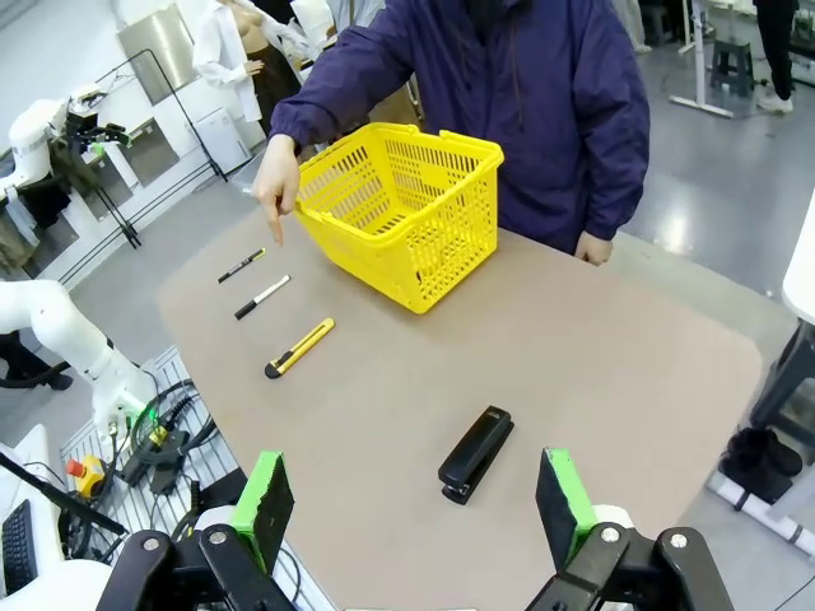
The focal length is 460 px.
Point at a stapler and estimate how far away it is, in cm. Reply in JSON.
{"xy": [475, 455], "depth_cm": 49.8}
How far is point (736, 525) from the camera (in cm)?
102.9
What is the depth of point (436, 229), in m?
0.626
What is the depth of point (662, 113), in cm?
263.2
